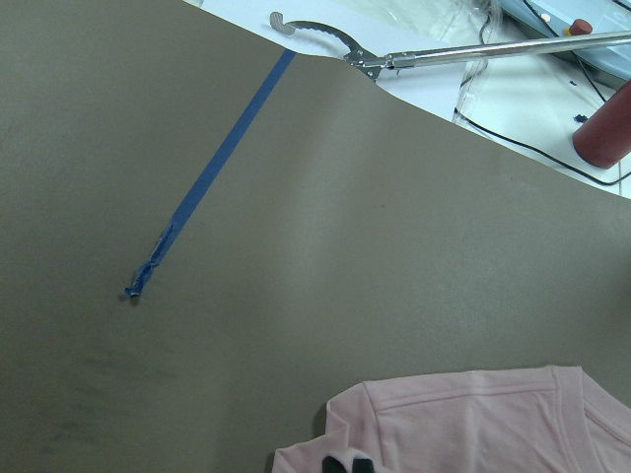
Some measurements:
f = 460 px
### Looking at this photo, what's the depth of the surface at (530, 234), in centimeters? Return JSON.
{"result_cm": 36}

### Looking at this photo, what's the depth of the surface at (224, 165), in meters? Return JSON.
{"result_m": 0.32}

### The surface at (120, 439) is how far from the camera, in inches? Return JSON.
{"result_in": 9}

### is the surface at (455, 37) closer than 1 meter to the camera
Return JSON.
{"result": true}

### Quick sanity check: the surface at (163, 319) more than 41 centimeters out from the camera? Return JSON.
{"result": false}

